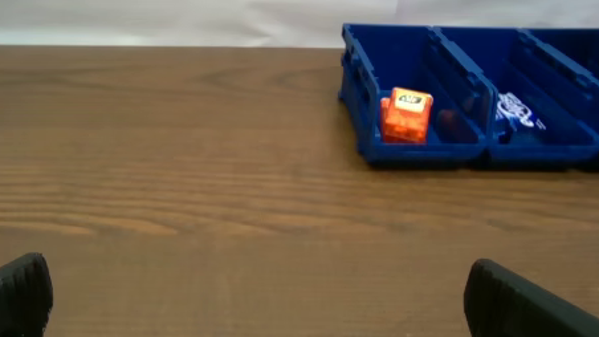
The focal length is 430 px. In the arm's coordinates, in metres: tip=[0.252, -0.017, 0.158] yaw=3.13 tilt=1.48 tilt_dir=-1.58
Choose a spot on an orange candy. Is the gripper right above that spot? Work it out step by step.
Orange candy: at (407, 109)
Spot straight below the gripper: below the image
Gap right in the image ≈ 0.129 m
Gap up in the image ≈ 0.285 m
Image right, in the arm's axes = (cos(yaw), sin(yaw)) = (cos(3.13), sin(3.13)) = (-1.000, 0.012)
Image up, in the arm's axes = (-sin(yaw), cos(yaw)) = (-0.012, -1.000)
Move = gap right × image right + gap up × image up = 0.129 × (-1.000, 0.012) + 0.285 × (-0.012, -1.000) = (-0.132, -0.283) m
Target = tip + move = (0.252, -0.017) + (-0.132, -0.283) = (0.120, -0.300) m
Length of the move = √((-0.132)² + (-0.283)²) = 0.312 m
Lined up (within 0.02 m)? 0.312 ≥ 0.02, so no
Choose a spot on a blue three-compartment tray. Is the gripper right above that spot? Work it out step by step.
Blue three-compartment tray: at (598, 86)
Spot straight below the gripper: below the image
Gap right in the image ≈ 0.278 m
Gap up in the image ≈ 0.277 m
Image right, in the arm's axes = (cos(yaw), sin(yaw)) = (cos(3.13), sin(3.13)) = (-1.000, 0.012)
Image up, in the arm's axes = (-sin(yaw), cos(yaw)) = (-0.012, -1.000)
Move = gap right × image right + gap up × image up = 0.278 × (-1.000, 0.012) + 0.277 × (-0.012, -1.000) = (-0.281, -0.274) m
Target = tip + move = (0.252, -0.017) + (-0.281, -0.274) = (-0.029, -0.291) m
Length of the move = √((-0.281)² + (-0.274)²) = 0.392 m
Lined up (within 0.02 m)? 0.392 ≥ 0.02, so no
